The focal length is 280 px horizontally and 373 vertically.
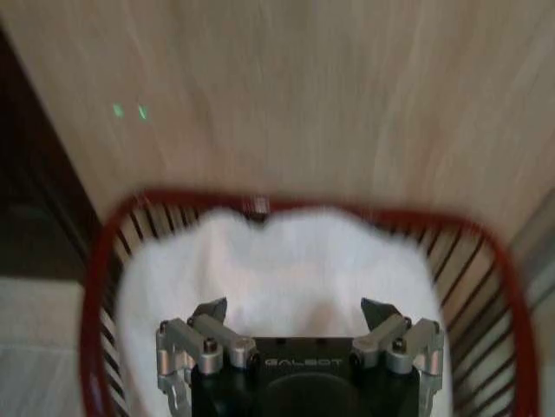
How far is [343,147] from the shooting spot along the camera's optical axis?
270 mm

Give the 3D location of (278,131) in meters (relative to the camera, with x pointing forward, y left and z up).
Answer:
(0.263, 0.002, 0.057)

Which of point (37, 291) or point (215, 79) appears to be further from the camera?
point (37, 291)

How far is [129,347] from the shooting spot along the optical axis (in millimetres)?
255

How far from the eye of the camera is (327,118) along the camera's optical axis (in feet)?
0.830

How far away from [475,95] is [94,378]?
0.352 m

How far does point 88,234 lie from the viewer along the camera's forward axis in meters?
0.351

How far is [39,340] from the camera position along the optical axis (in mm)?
606

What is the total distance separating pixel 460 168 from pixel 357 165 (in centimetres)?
10.1

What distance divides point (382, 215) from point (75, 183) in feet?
1.133

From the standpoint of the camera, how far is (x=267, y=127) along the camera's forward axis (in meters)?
0.262

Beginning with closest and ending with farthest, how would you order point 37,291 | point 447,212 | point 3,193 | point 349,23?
point 349,23 → point 447,212 → point 3,193 → point 37,291

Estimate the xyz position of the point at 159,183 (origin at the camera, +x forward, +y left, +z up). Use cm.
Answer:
(31.0, 13.4, 2.4)

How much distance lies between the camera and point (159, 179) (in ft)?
1.001

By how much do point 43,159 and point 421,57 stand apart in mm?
358

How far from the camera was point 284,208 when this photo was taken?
308 mm

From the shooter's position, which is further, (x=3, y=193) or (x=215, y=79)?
(x=3, y=193)

